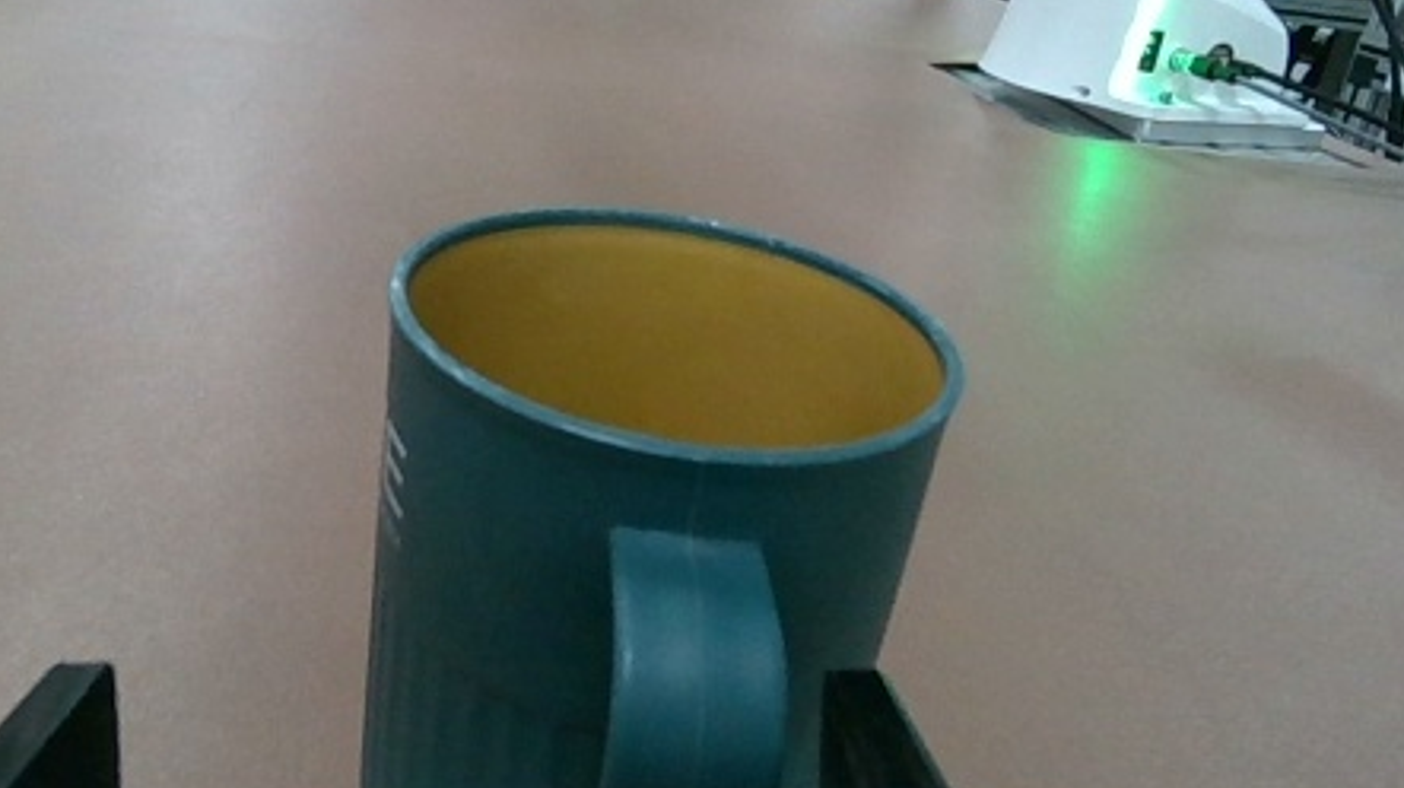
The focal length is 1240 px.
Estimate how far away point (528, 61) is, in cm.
76.1
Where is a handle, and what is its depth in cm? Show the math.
Pixel: (700, 649)
Edges: (607, 753), (777, 780)
Size in the image = √((777 − 607)² + (780 − 753)²) = 172 px
Physical size ≈ 1.8 cm
Distance = focal length × physical size / size in the image = 1240 × 1.8 / 172 = 13.0 cm
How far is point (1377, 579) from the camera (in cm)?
31.3
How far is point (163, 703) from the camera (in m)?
0.22
